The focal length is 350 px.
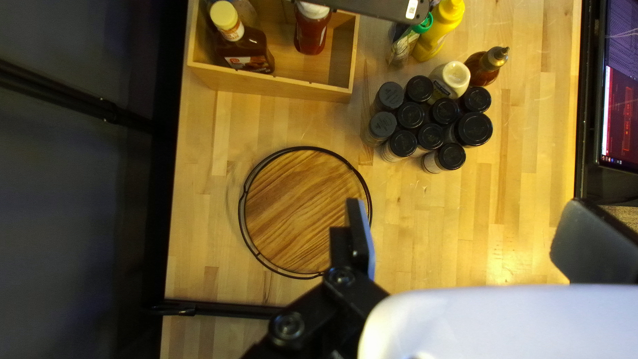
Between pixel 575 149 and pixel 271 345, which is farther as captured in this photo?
pixel 575 149

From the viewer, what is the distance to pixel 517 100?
0.67m

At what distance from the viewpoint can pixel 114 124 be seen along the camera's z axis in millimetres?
730

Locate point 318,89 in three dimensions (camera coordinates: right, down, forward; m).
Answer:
(0.003, -0.168, 0.608)

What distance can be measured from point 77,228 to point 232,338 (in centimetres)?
35.1

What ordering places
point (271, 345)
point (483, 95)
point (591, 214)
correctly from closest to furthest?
point (271, 345)
point (591, 214)
point (483, 95)

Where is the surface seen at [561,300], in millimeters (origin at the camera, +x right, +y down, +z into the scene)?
(54, 25, 77)

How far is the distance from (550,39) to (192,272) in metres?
0.82

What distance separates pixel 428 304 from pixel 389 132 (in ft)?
1.65

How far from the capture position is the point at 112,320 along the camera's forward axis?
0.74 meters

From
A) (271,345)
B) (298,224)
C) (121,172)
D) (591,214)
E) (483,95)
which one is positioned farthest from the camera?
(121,172)

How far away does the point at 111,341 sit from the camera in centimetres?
74.4

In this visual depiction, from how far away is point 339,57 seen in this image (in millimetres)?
670

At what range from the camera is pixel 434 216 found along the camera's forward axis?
667 mm

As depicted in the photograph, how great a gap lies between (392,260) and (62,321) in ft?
1.98

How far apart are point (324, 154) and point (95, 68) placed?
47.6 centimetres

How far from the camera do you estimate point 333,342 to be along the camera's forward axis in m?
0.10

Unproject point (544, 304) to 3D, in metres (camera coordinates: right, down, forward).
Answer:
(0.050, 0.026, 0.076)

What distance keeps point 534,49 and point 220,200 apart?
670 mm

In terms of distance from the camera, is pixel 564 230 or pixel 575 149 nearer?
pixel 564 230

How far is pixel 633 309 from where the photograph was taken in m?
0.07

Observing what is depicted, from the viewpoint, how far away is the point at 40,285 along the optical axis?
1.859ft
